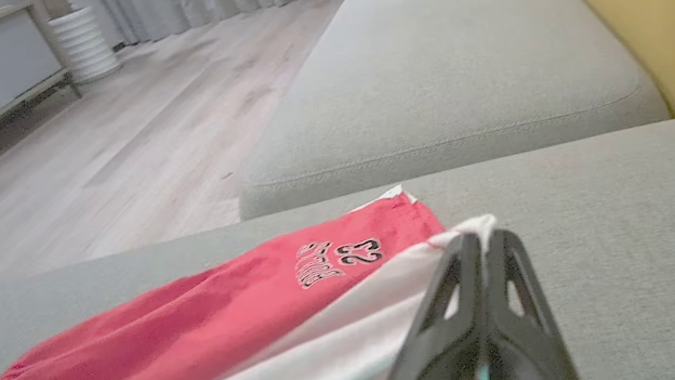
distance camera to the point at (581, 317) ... 0.28 metres
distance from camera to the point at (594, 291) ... 0.29 metres
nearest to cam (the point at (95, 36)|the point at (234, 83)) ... The point at (234, 83)
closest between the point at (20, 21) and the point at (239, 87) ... The point at (239, 87)
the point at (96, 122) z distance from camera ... 2.62 metres
